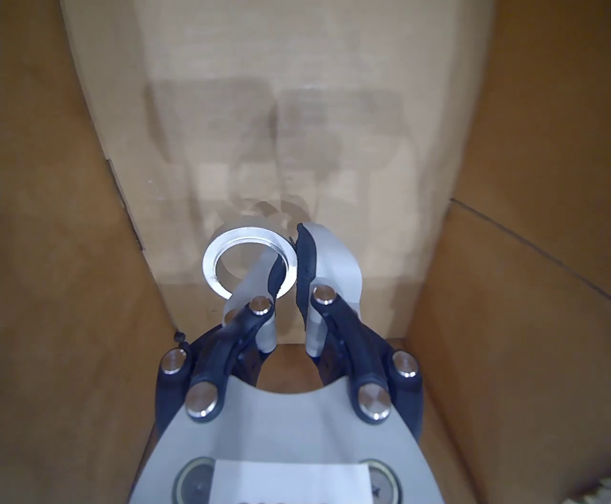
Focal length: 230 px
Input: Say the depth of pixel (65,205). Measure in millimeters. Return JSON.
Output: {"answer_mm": 101}
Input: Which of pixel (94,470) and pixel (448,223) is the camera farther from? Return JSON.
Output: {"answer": "pixel (448,223)"}
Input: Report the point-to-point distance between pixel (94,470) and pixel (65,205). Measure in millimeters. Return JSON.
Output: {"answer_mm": 132}
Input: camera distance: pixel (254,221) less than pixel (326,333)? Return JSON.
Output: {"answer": false}
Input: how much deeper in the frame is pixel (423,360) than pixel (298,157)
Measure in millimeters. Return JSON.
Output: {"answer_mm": 60}
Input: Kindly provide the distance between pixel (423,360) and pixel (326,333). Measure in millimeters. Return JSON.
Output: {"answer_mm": 167}
